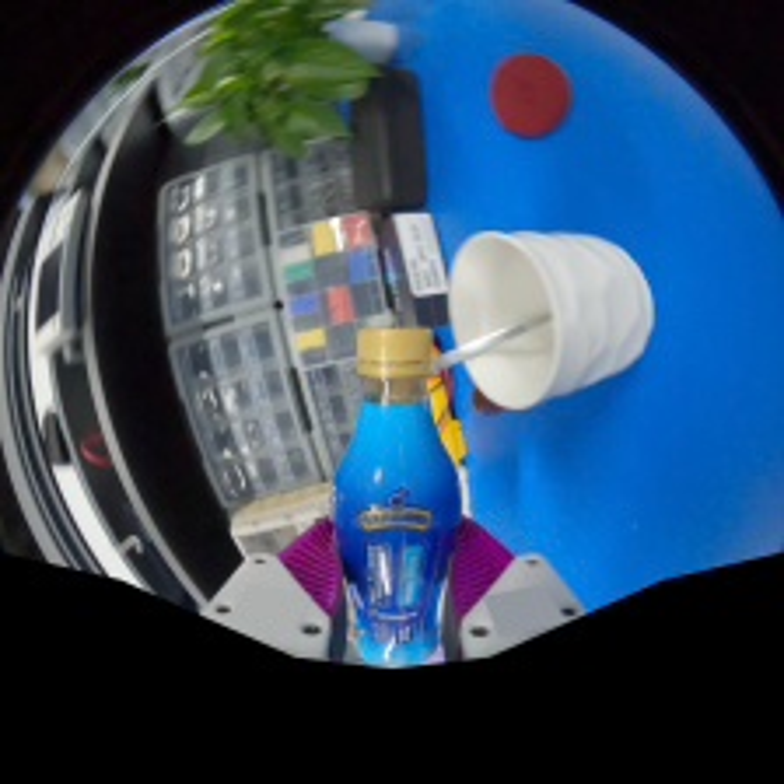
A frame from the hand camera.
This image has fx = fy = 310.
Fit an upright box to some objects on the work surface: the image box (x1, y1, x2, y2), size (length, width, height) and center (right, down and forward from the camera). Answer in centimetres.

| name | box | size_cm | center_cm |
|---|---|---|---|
| white cup | [448, 231, 654, 410] | [8.2, 8.0, 9.3] | [9.2, -4.5, 14.1] |

